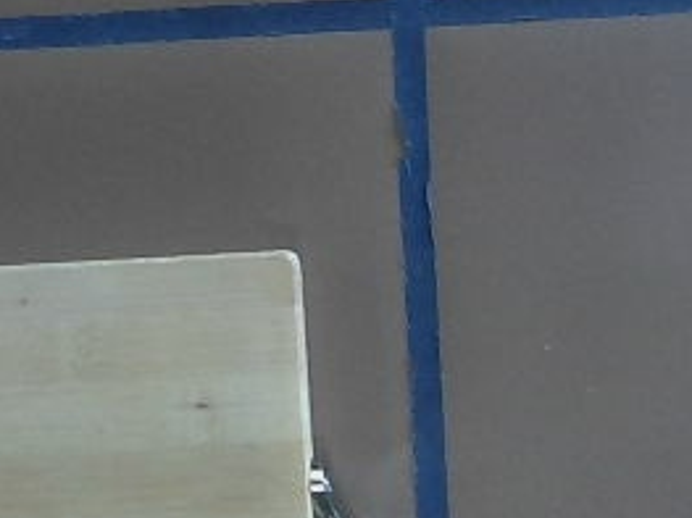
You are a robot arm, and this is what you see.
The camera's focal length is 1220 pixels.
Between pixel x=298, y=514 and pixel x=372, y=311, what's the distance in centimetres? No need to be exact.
6

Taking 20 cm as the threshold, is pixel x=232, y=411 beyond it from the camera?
yes

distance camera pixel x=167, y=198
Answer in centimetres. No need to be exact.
38

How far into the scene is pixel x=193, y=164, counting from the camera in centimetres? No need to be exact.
38

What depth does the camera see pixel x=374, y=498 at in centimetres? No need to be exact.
38

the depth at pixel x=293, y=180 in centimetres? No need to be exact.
38

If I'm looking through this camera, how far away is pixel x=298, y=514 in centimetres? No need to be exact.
37

